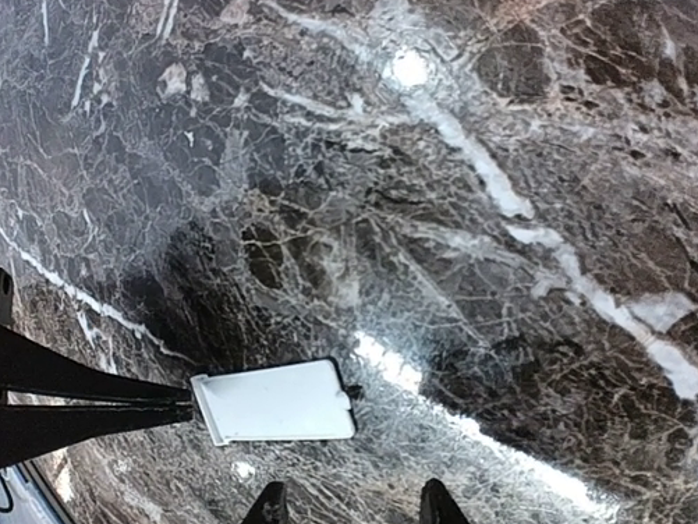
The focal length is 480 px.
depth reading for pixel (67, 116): 191mm
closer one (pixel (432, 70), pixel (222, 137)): pixel (432, 70)
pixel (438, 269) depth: 108mm
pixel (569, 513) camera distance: 99mm
